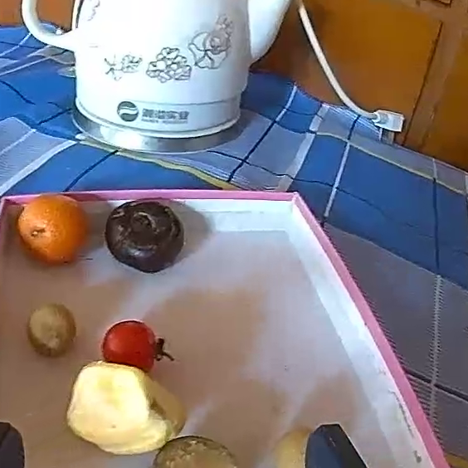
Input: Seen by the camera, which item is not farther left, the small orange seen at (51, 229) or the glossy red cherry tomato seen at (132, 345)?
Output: the glossy red cherry tomato
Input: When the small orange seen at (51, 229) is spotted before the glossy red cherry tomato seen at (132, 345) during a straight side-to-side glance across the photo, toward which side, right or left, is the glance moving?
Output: right
